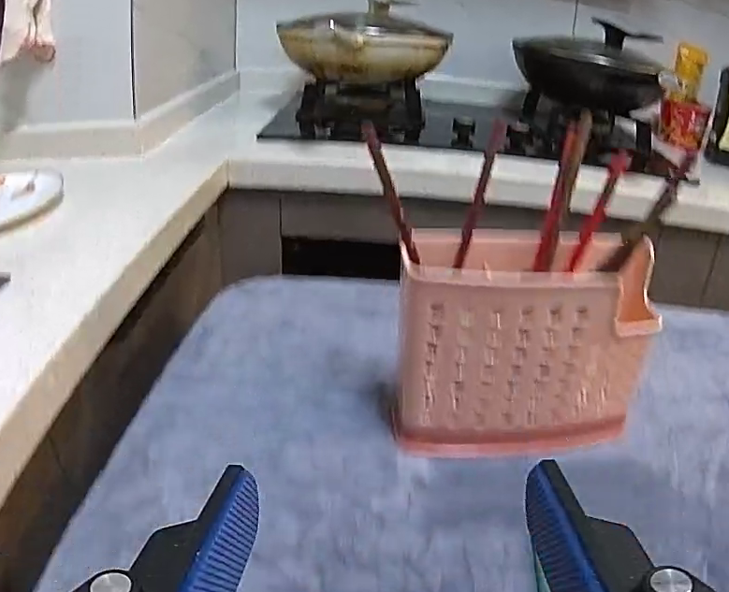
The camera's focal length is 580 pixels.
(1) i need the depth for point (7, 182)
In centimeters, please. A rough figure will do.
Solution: 66 centimetres
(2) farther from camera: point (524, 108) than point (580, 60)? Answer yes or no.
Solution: yes
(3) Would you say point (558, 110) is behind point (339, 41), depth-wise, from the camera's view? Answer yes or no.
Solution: yes
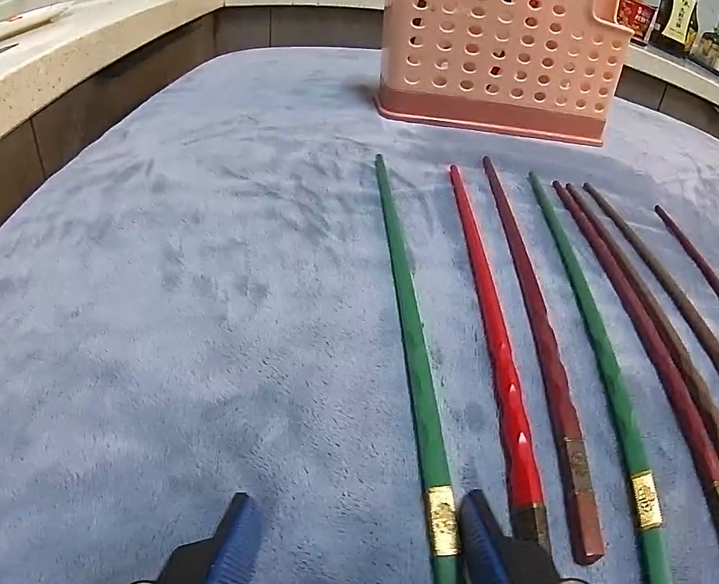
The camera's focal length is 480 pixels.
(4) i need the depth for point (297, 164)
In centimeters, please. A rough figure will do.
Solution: 26 centimetres
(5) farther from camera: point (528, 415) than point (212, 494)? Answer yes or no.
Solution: yes
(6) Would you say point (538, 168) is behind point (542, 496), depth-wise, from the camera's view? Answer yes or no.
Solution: yes
